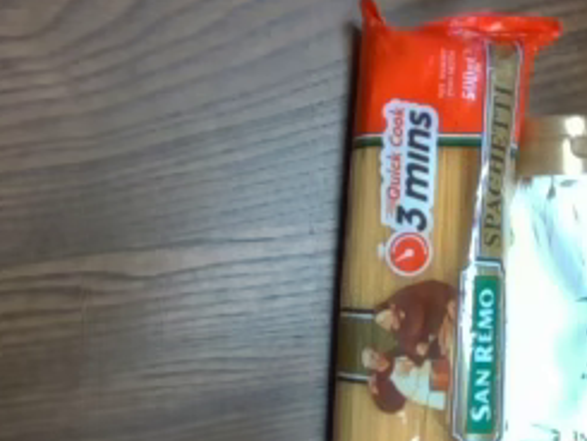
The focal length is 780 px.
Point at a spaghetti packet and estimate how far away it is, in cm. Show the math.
Position in the image: (420, 367)
Edge pixels: (338, 341), (502, 354)
Size in pixels = √((502 - 338)² + (354 - 341)²) = 165 px
Physical size ≈ 7.2 cm
Depth = focal length × physical size / size in pixels = 780 × 7.2 / 165 = 34.0 cm
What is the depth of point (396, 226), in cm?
33.9
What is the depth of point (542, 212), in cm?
34.6
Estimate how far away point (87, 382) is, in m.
0.34
